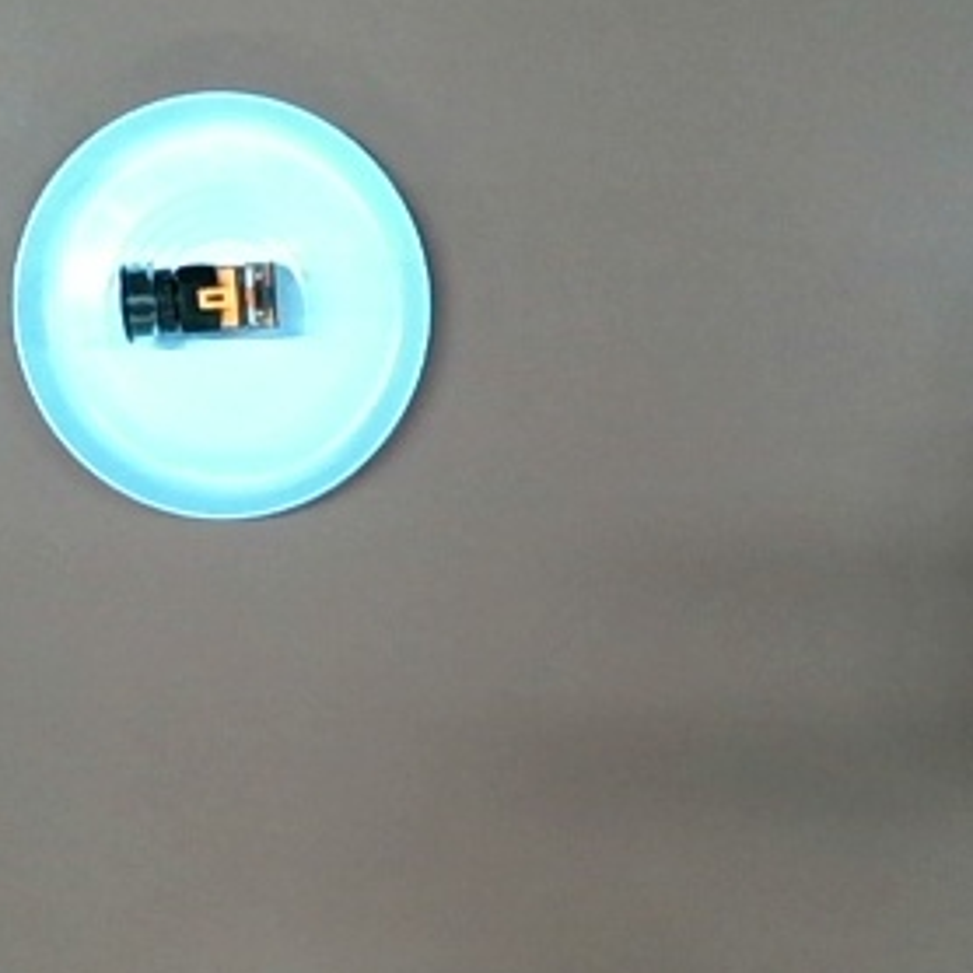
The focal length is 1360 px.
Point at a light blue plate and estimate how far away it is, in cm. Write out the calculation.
Pixel: (211, 425)
Edge pixels: (222, 96), (222, 516)
Apparent span = 516 - 96 = 420 px
True span ~ 18.3 cm
Distance = focal length * true span / apparent span = 1360 * 18.3 / 420 = 59.3 cm
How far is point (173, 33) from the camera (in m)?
0.60
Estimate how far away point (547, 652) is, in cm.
63.5
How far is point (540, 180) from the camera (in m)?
0.60
